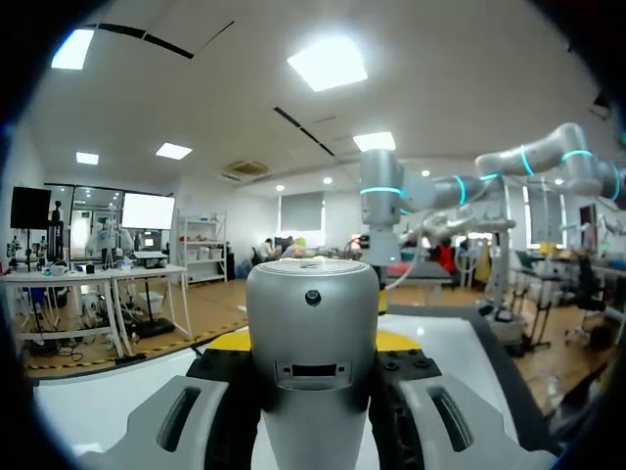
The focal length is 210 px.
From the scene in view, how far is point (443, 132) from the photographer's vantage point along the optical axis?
2.398m

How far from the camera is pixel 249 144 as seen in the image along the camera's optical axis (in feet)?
10.145

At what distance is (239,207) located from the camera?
543.8cm

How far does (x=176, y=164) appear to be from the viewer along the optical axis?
3420 mm

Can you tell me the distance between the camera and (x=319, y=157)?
3.771 meters

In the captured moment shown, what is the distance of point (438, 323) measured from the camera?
1.625 ft

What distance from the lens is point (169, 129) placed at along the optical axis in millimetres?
2154

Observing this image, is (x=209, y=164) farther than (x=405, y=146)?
Yes

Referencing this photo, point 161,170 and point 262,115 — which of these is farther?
point 161,170

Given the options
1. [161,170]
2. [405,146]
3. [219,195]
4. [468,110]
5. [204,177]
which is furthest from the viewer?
[219,195]

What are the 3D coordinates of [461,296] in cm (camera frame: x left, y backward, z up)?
(-263.0, -305.6, -99.0)

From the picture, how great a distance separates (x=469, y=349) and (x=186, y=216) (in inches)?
188.47

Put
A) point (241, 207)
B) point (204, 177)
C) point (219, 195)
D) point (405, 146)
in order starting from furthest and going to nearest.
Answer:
point (241, 207) → point (219, 195) → point (204, 177) → point (405, 146)

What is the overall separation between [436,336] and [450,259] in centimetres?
396.0

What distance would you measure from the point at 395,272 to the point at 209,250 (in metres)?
4.370

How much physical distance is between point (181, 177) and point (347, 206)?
4.267 metres

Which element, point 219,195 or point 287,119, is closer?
point 287,119

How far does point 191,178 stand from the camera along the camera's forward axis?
4225mm

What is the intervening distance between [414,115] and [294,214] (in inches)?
165.28

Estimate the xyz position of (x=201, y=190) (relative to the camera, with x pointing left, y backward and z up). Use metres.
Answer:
(2.908, -4.466, 1.289)

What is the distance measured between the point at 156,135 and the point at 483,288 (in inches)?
266.40

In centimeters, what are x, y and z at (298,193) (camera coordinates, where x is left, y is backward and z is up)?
(53.9, -574.3, 138.2)

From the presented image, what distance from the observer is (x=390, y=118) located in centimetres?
232.2
